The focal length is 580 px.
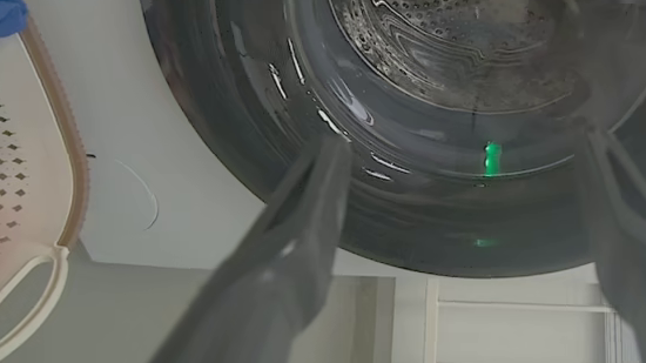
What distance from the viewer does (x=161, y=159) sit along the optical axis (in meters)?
0.622

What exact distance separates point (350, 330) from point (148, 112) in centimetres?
146.6

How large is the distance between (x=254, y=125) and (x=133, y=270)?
1.460 feet

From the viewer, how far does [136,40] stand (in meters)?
0.537

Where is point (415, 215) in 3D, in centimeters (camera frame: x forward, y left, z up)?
(53.7, -8.2, -3.2)

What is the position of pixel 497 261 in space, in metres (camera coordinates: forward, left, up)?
(0.529, -0.158, -0.076)

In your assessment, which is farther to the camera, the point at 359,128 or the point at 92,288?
the point at 92,288

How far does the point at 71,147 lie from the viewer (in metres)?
0.543

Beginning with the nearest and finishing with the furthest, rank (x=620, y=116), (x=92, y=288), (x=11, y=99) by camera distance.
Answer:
(x=620, y=116) < (x=11, y=99) < (x=92, y=288)

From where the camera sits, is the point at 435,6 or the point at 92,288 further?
the point at 92,288

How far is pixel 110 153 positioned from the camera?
635 mm

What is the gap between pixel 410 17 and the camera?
49.1cm

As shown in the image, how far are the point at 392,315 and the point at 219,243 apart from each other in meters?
1.565

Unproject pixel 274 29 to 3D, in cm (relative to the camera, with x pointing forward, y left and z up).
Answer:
(48.2, 4.0, 12.2)

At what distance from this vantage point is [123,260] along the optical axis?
0.751 metres

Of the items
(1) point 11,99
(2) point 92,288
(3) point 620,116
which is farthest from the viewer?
(2) point 92,288

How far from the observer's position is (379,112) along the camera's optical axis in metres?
0.549

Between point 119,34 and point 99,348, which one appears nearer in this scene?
point 119,34

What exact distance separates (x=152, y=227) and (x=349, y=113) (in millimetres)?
272

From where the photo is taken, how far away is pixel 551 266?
51.2 centimetres

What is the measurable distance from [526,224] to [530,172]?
49mm

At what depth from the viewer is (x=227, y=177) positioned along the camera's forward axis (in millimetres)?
616

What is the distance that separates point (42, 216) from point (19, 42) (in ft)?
0.475
